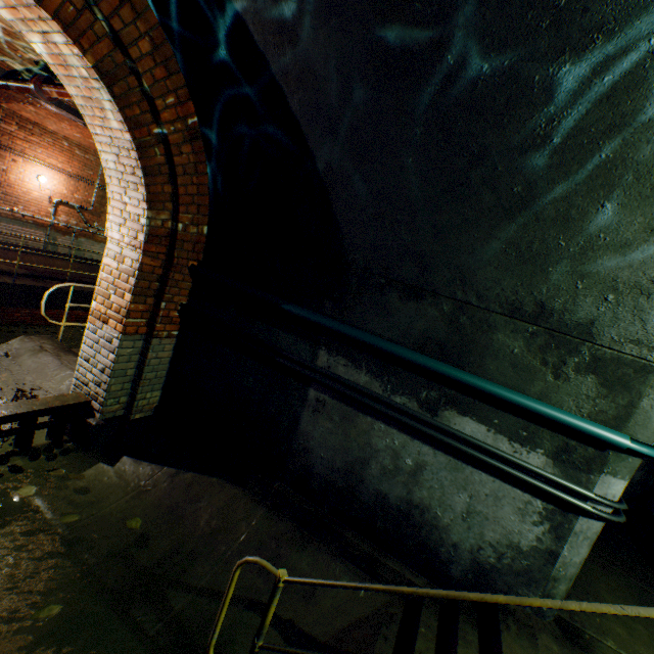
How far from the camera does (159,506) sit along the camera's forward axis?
3457mm

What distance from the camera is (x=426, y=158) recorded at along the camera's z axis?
8.20ft

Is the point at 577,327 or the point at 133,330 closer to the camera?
the point at 577,327

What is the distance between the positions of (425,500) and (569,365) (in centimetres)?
172

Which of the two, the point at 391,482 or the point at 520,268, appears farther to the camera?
the point at 391,482

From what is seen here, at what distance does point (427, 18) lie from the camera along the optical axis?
1.90 m

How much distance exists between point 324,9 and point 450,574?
4534 mm

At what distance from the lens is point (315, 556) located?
322 cm

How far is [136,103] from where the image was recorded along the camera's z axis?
3.03 metres

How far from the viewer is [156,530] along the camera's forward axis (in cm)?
321

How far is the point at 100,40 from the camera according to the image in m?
2.64

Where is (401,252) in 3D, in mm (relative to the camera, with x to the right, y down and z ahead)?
(674, -674, 2977)

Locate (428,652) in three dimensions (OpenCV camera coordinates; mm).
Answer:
(764, 2446, 2457)

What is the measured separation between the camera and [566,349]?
2551mm

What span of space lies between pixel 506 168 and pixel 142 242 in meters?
3.54

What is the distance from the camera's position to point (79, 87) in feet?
9.82

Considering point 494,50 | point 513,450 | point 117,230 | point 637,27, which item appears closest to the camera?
point 637,27

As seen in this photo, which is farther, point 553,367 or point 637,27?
point 553,367

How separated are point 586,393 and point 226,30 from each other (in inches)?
157

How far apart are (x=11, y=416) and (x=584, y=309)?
17.2ft

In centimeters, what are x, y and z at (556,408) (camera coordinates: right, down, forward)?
(179, 63, 255)

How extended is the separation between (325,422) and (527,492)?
1885 mm

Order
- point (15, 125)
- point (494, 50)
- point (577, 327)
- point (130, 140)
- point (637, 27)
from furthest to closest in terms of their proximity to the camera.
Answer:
point (15, 125) > point (130, 140) > point (577, 327) > point (494, 50) > point (637, 27)
